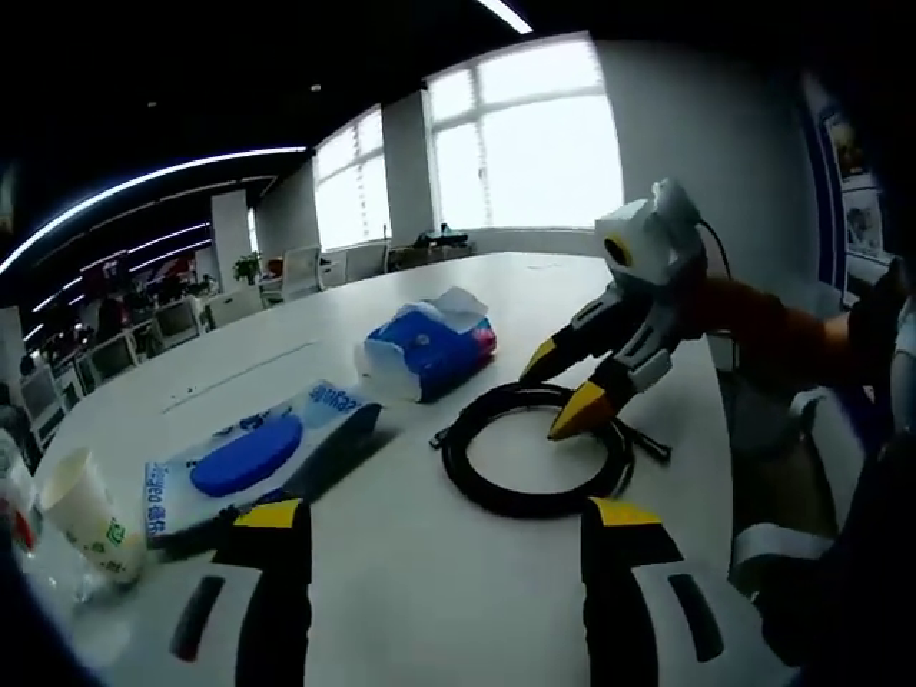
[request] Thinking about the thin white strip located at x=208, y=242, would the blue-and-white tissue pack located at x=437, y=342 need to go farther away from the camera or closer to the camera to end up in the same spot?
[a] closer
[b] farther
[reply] [b]
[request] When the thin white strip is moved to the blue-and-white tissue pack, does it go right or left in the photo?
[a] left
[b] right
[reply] [b]
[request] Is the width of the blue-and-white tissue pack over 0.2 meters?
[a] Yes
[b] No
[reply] [b]
